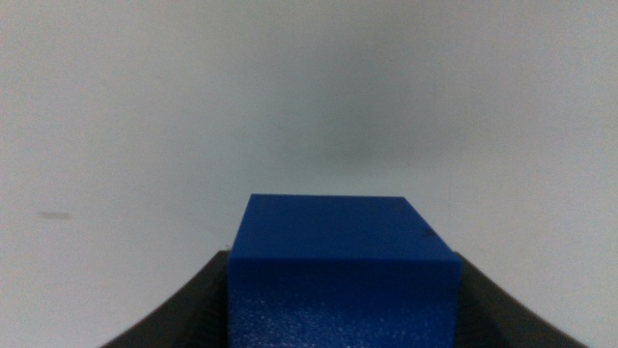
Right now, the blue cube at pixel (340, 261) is 1.4 cm from the gripper tips.
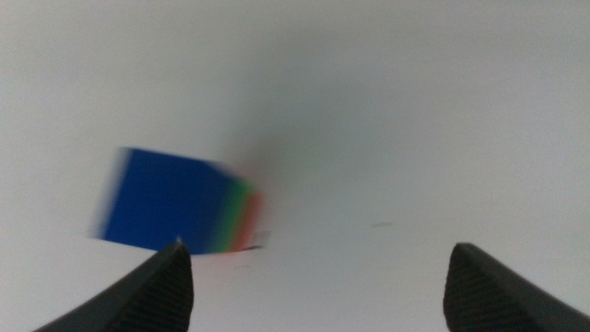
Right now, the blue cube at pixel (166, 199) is 14.3 cm from the gripper tips.
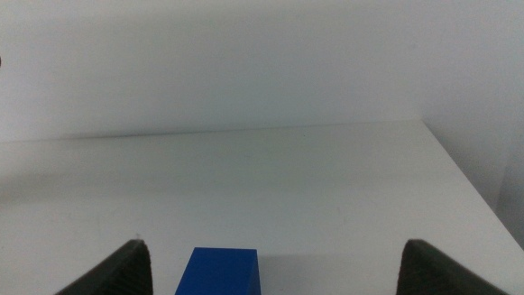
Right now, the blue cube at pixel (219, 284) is 17.3 cm from the gripper tips.
